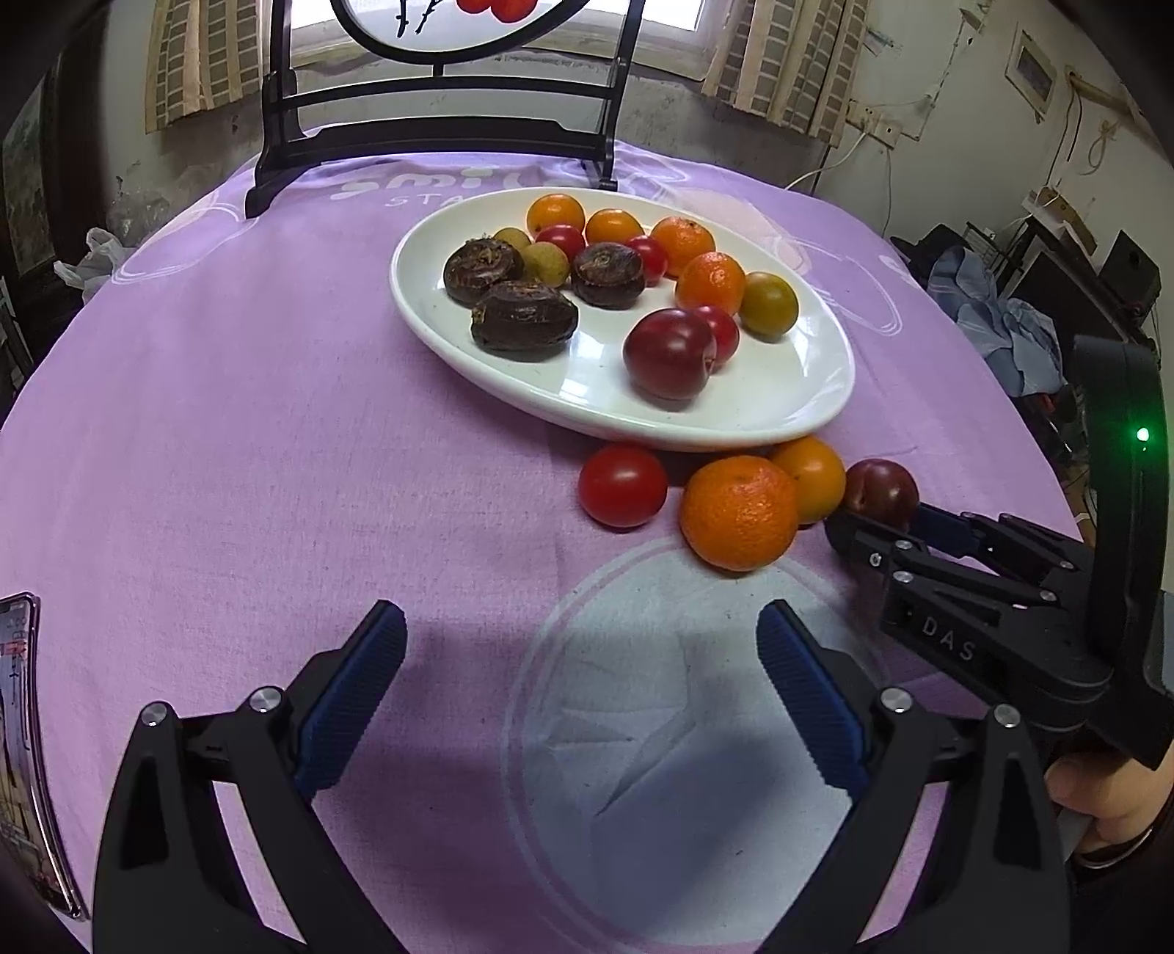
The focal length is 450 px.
How wide should I open the fingers to get around the red tomato in millimetres? Leave out the unit.
31

What is the true 3D distance from the black wooden stand at (439, 139) to the dark plum at (880, 494) in millimetres? Leave out the unit.
467

For my depth test, please say which of the yellow-orange fruit and the black wooden stand is the farther object.
black wooden stand

